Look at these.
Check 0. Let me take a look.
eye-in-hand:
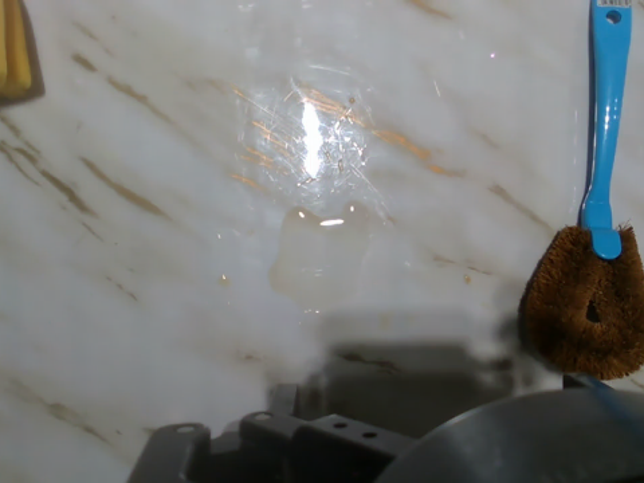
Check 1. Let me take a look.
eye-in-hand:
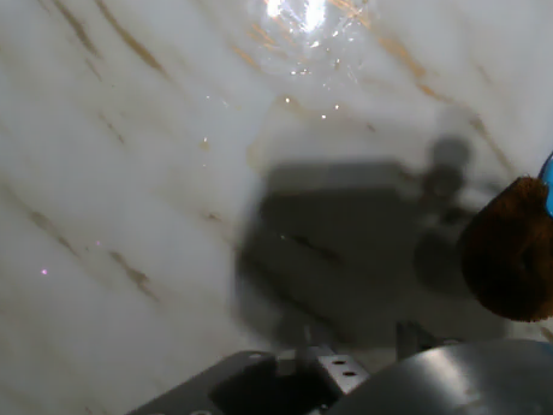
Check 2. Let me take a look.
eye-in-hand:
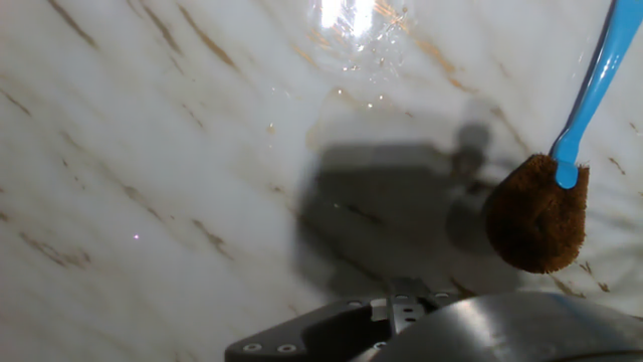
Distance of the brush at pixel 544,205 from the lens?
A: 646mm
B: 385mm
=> B
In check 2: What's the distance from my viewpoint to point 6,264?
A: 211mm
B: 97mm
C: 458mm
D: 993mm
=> C
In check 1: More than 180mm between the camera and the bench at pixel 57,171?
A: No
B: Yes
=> B
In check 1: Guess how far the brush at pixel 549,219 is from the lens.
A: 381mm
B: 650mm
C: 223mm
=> A
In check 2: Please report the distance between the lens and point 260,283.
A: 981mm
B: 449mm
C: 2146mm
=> B
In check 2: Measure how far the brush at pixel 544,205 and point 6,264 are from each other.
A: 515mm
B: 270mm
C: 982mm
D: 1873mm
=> A
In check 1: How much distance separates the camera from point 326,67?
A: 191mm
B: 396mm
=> B
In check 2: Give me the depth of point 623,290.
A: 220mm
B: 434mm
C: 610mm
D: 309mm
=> B
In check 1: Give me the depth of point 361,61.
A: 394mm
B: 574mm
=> A
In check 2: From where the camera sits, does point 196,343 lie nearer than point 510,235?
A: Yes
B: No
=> B
